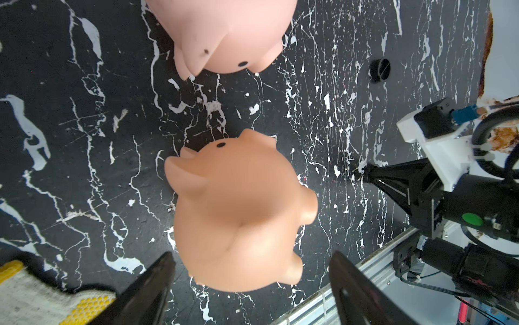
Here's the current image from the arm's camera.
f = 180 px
Question: Please work out how wide the tan-pink bank located at <246, 204> is. (Unit: cm) Format: JSON
Answer: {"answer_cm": 10.5}

Question: Report the depth value at the tan-pink bank located at <246, 204>. (Unit: cm) Format: JSON
Answer: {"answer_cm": 11.3}

